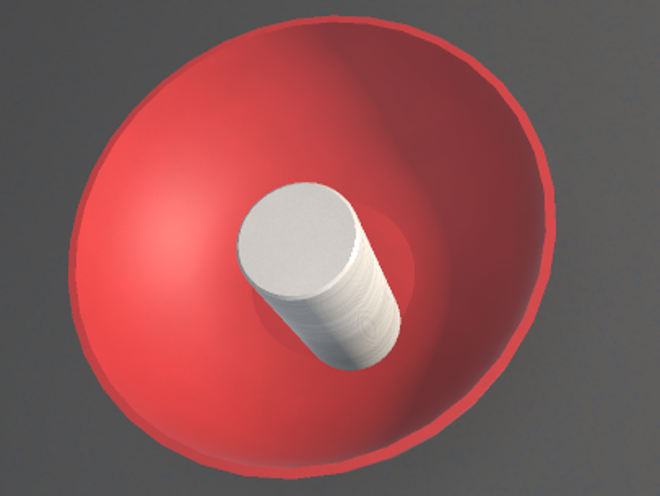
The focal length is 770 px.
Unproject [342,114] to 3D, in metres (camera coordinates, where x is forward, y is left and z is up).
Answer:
(0.320, -0.005, 0.056)

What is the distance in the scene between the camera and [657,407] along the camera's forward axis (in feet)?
0.90

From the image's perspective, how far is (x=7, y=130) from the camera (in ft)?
1.27

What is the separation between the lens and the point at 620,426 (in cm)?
27.3

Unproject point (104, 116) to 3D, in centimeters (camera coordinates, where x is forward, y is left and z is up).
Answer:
(37.8, 11.2, 6.5)

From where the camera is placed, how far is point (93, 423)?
31.6 cm

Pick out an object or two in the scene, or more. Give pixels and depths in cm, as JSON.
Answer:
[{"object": "cylinder", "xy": [319, 274], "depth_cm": 22.0}, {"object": "bowl", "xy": [412, 194], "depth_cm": 31.6}]

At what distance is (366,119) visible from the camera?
0.32 meters

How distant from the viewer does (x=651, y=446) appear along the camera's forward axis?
0.27 metres

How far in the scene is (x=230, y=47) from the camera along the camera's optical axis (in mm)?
298

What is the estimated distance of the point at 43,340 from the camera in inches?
13.25

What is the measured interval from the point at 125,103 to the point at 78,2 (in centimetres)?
8.0
